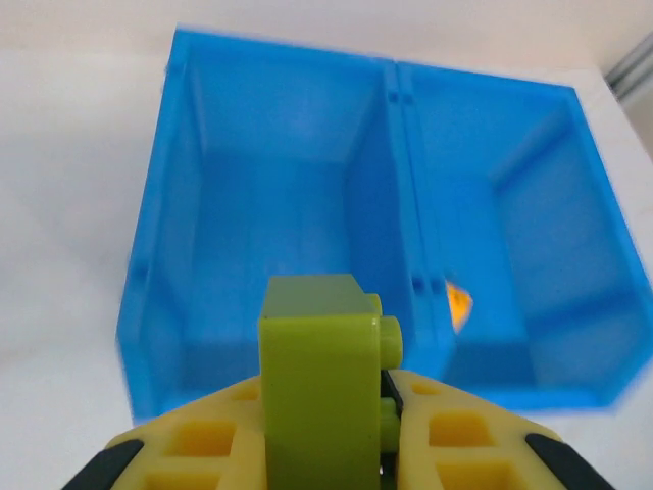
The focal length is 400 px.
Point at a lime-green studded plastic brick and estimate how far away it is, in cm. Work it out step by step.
Position in the image: (328, 339)
Edges: (261, 382), (380, 382)
Span in the image = 380 - 261 = 119 px
Actual span ≈ 1.8 cm
Depth = focal length · actual span / span in the image = 400 · 1.8 / 119 = 6.1 cm
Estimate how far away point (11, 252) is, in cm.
28.6
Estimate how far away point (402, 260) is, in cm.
22.9
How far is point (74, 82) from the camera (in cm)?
35.6
